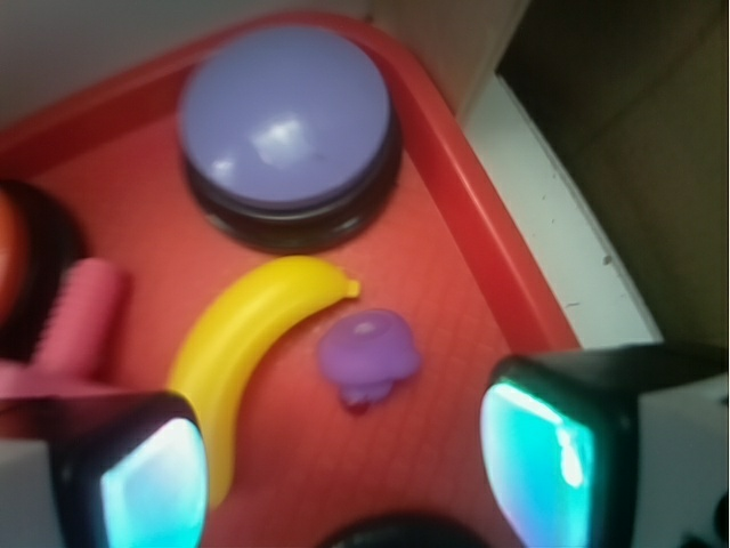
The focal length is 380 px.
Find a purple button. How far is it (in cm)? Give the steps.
Position in the image: (285, 125)
Edges: (181, 136), (388, 101)
Size in pixels = √((388 - 181)² + (136 - 101)²) = 210 px
True size ≈ 7.1 cm
Distance from the camera = focal length × true size / size in pixels = 380 × 7.1 / 210 = 12.8 cm
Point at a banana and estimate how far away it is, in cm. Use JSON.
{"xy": [290, 288], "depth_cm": 12.4}
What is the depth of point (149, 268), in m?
0.146
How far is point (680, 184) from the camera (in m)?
0.134
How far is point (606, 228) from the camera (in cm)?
15.9
